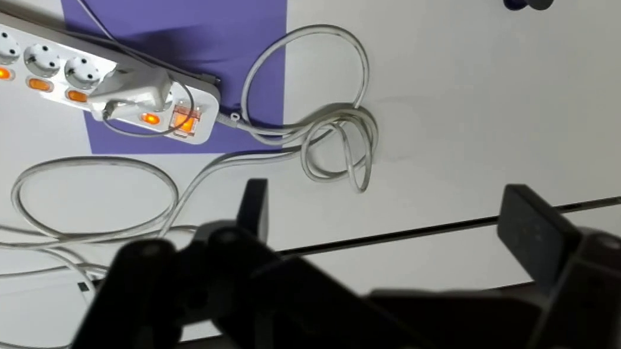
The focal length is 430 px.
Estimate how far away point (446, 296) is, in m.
0.10
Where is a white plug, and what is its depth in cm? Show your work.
Pixel: (131, 92)
Endpoints: (88, 98), (171, 86)
Apparent size = sqrt((171 - 88)^2 + (98 - 86)^2) = 84 px
Real size ≈ 8.4 cm
Distance = focal length * real size / apparent size = 430 * 8.4 / 84 = 43.0 cm
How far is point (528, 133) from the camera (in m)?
0.67
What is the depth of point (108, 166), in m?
0.60
